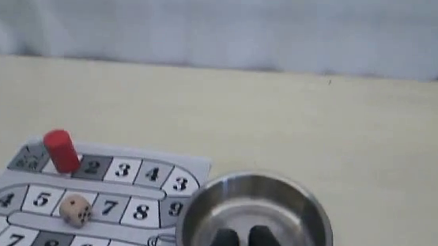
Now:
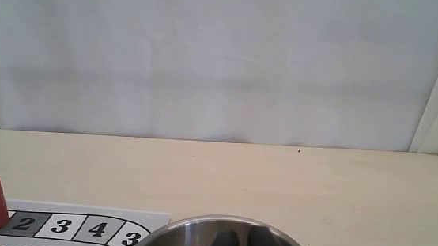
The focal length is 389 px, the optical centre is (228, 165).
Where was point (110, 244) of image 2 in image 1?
[164, 188]
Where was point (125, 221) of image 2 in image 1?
[173, 166]
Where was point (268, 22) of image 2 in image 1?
out of view
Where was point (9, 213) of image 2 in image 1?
[79, 158]
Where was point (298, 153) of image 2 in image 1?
[329, 86]
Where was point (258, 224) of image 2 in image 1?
[287, 180]
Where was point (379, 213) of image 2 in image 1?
[398, 156]
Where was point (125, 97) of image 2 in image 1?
[161, 29]
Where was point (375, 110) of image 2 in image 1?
[411, 41]
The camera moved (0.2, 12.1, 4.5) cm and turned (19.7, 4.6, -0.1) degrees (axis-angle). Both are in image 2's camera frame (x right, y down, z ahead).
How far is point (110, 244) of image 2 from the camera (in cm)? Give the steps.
Match in image 1: (164, 188)
Lens distortion: small
Without the rotation = (164, 188) rotated by (-19.7, -4.6, 0.1) degrees = (124, 332)
Disparity in y = 332 − 244 = 88 px
Pixels from centre = 332 − 165 = 167 px
Depth = (focal length × move down − pixels from centre × move ahead) / disparity = (389 × 12.1 − 167 × 4.5) / 88 = (4706.9 − 751.5) / 88 = 3955.4 / 88 = 44.9 cm
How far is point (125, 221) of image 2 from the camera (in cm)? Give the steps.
Match in image 1: (173, 166)
Lens distortion: small
Without the rotation = (173, 166) rotated by (-19.7, -4.6, 0.1) degrees = (136, 306)
Disparity in y = 306 − 221 = 85 px
Pixels from centre = 306 − 165 = 141 px
Depth = (focal length × move down − pixels from centre × move ahead) / disparity = (389 × 12.1 − 141 × 4.5) / 85 = (4706.9 − 634.5) / 85 = 4072.4 / 85 = 47.9 cm
